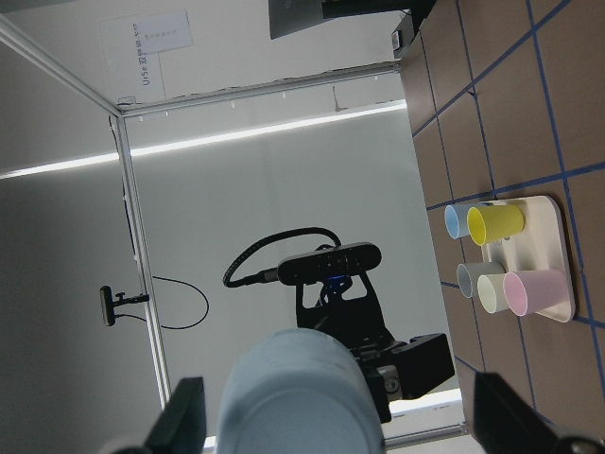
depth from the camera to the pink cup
~28.3 in.
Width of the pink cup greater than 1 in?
Yes.
